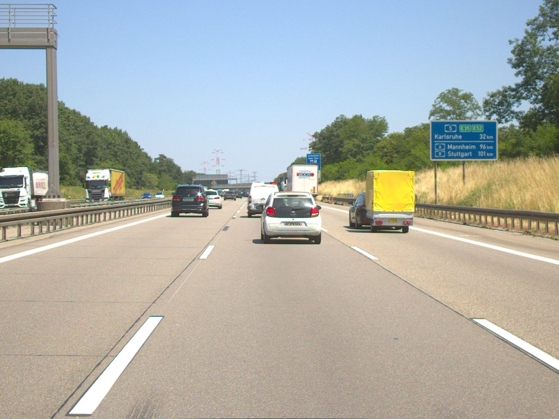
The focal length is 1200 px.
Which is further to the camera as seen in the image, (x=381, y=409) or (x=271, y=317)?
(x=271, y=317)

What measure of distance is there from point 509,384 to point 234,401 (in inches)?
89.0

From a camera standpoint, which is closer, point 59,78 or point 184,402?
point 184,402

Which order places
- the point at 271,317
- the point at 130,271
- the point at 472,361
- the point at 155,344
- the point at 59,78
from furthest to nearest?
the point at 59,78, the point at 130,271, the point at 271,317, the point at 155,344, the point at 472,361

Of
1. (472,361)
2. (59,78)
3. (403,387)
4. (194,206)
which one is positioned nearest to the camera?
(403,387)

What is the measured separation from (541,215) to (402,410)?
37383 mm

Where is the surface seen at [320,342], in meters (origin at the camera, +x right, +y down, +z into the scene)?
(0.39, 1.28, 11.61)

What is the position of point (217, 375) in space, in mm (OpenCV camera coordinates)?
(-496, 1309, 9505)

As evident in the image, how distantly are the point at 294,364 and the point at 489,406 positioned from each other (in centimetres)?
228

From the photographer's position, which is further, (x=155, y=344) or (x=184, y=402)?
(x=155, y=344)

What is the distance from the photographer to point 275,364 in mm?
10081

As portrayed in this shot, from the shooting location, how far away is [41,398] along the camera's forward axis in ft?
27.3

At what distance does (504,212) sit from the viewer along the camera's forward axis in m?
50.3

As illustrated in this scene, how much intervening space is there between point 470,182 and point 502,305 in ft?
192

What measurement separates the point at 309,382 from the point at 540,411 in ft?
6.29

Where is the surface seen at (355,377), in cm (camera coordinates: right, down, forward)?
(59, 130, 936)

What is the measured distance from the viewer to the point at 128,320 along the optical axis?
13.2 m

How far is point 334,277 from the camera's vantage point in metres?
20.1

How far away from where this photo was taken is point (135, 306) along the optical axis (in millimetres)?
14840

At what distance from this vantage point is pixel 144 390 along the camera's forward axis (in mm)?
8840

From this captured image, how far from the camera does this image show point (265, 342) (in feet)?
37.7

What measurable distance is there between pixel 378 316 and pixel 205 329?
2.32m

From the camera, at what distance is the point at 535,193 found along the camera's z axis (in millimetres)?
53967
